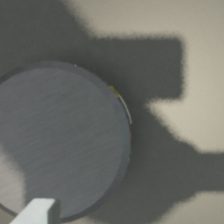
Question: What is the distance between the camera and pixel <195, 46>? Answer in a sentence.
Answer: I'd estimate 23.6 cm.

Question: how far away is the can at <50, 139> from the camera in this shot
Answer in a sentence.
Answer: It's roughly 21.1 cm from the lens.

Question: Quick one: depth of pixel <91, 166>? Tell me briefly.
Answer: 21.0 cm, roughly.

Question: From this vantage point, how far off is pixel <46, 190>? Tell me briefly.
Answer: Depth: 21.3 cm.

Question: What's the z-distance of pixel <98, 126> from the camera? Tell me briefly.
Answer: Around 20.9 cm.

Question: Estimate the distance from the camera to pixel <214, 66>. Answer in a sentence.
Answer: The camera is 23.6 cm from pixel <214, 66>.

